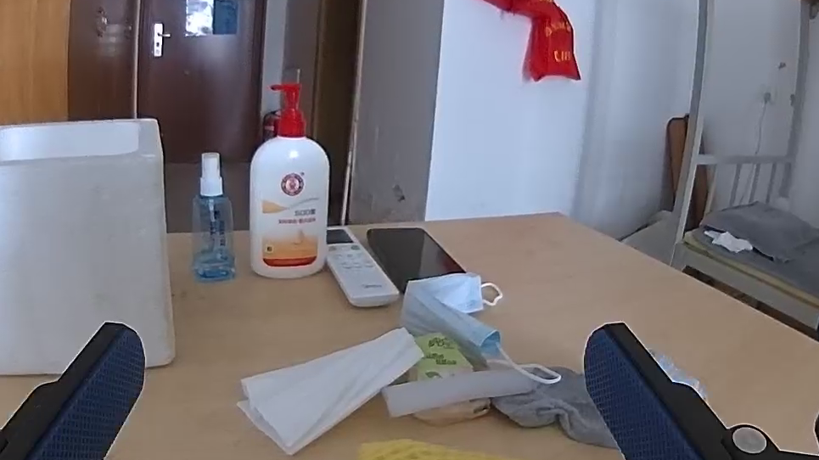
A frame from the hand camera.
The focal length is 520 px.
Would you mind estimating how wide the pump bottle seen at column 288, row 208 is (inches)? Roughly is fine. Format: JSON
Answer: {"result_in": 3}
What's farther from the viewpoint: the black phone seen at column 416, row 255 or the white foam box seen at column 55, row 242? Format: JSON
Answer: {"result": "black phone"}
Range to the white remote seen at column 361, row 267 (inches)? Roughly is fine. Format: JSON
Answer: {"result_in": 21}
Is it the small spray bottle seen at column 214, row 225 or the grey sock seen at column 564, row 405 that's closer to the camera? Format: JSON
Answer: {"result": "grey sock"}
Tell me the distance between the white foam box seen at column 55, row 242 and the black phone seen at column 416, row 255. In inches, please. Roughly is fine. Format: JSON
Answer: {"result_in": 16}
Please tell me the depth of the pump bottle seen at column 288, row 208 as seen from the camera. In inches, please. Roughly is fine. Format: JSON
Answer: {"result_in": 20}
